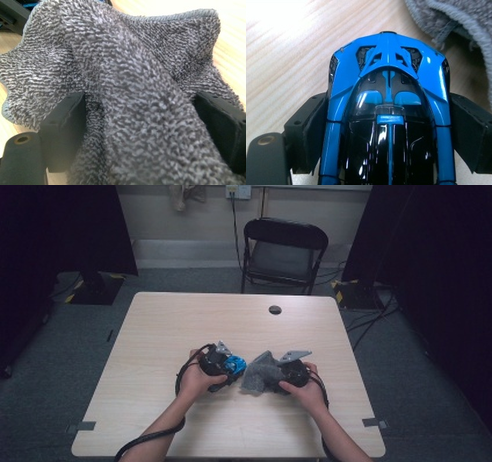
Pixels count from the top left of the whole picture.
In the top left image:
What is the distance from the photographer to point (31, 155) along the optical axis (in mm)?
56

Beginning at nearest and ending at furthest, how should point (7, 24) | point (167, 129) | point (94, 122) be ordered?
point (167, 129)
point (94, 122)
point (7, 24)

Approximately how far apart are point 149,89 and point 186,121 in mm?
20

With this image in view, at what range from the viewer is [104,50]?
8.2 centimetres

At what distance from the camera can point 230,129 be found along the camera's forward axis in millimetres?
68

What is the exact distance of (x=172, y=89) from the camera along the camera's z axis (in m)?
0.07

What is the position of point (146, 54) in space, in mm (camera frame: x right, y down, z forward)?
(11, -18, 80)

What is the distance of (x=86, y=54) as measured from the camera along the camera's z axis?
0.280 ft

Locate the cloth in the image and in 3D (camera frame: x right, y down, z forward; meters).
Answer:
[124,58], at (0.001, -0.016, 0.078)

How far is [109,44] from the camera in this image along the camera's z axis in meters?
0.08

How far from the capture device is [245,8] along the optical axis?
15.4 centimetres

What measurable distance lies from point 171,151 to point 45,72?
7.9 cm

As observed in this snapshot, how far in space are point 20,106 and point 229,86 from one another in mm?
121

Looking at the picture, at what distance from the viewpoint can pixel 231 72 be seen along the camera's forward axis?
0.12m

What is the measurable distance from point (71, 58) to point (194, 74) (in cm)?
7.5

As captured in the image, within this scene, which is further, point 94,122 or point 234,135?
point 94,122

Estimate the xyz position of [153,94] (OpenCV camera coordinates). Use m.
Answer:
(0.013, 0.001, 0.069)

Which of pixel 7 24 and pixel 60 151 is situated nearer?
pixel 60 151
